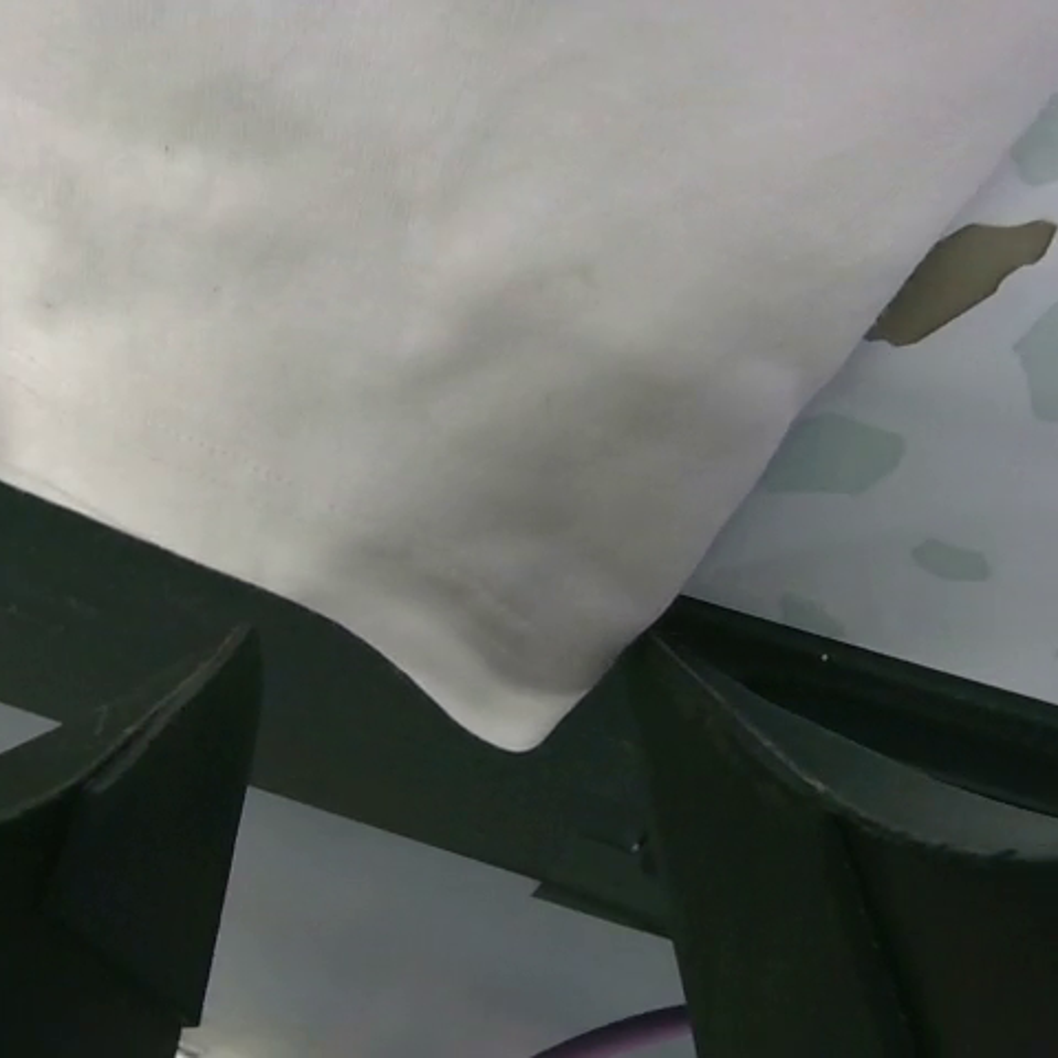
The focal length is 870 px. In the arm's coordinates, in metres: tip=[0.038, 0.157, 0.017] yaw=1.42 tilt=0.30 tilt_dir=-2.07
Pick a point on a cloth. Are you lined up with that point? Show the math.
Cloth: at (419, 314)
Going straight down, the gripper lands at: (441, 647)
Gap right in the picture: about -0.006 m
Gap up in the picture: about 0.057 m
Picture right, in the arm's axes = (cos(yaw), sin(yaw)) = (cos(1.42), sin(1.42)) = (0.150, 0.989)
Picture up, in the arm's axes = (-sin(yaw), cos(yaw)) = (-0.989, 0.150)
Move = gap right * picture right + gap up * picture up = -0.006 * (0.150, 0.989) + 0.057 * (-0.989, 0.150) = (-0.057, 0.003) m
Target = tip + move = (0.038, 0.157) + (-0.057, 0.003) = (-0.019, 0.160) m
Distance to move = sqrt((-0.057)^2 + 0.003^2) = 0.057 m
Lined up (within 0.02 m)? 0.057 >= 0.02, so no
